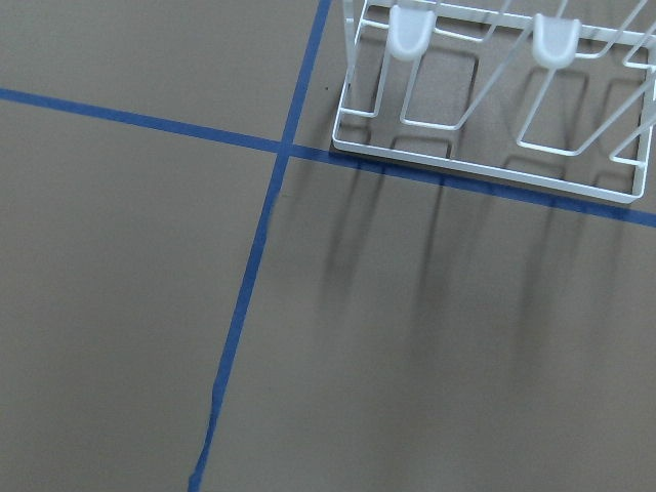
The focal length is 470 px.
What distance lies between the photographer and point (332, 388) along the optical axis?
13.49 inches

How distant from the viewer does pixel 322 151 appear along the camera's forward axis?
0.38 meters

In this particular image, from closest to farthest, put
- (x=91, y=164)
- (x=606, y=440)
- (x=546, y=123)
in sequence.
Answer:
1. (x=606, y=440)
2. (x=546, y=123)
3. (x=91, y=164)

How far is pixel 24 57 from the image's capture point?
0.41 meters

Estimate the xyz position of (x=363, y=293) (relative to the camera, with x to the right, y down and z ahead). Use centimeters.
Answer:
(2.5, 3.7, 35.3)

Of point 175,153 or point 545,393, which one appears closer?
point 545,393

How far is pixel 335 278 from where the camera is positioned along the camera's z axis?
0.36 meters

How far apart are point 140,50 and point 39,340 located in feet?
0.83

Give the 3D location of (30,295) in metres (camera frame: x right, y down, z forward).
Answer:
(-0.237, 0.041, 0.374)

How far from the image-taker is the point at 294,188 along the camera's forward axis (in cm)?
37.2

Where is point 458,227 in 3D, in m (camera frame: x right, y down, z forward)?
(0.097, -0.013, 0.356)

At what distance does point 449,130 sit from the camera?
0.37 m

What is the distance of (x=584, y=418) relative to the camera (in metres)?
0.33

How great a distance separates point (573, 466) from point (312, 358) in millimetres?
193

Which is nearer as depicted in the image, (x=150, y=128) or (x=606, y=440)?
(x=606, y=440)

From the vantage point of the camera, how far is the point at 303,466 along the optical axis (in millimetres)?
334

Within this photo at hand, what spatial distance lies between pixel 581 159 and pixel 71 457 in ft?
1.45

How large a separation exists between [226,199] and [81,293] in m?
0.14

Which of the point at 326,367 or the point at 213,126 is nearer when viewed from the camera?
the point at 326,367

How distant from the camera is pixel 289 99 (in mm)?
386

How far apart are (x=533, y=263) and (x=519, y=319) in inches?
1.66

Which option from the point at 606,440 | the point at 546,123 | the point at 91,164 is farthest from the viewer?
the point at 91,164

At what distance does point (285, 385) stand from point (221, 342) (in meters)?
0.06
